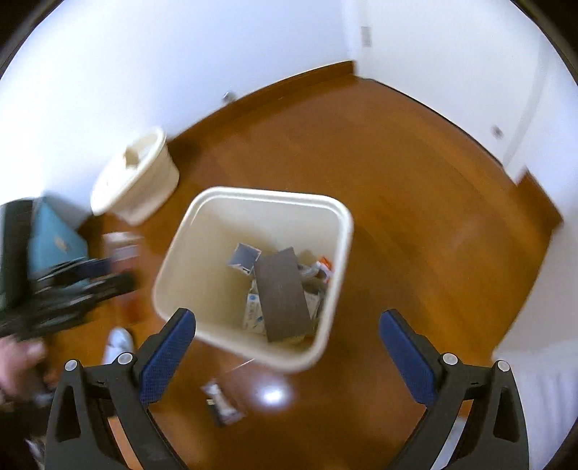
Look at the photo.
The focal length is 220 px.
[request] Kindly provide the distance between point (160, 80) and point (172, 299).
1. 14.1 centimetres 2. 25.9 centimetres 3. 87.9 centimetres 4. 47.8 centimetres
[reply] 3
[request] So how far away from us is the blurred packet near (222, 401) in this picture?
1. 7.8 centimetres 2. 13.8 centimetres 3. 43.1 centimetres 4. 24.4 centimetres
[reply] 3
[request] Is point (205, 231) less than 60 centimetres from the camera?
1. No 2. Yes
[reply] 2
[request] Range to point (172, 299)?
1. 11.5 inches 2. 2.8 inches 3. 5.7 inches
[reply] 1
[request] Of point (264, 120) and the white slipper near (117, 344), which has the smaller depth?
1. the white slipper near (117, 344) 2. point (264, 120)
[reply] 1
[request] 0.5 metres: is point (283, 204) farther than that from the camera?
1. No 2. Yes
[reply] 1
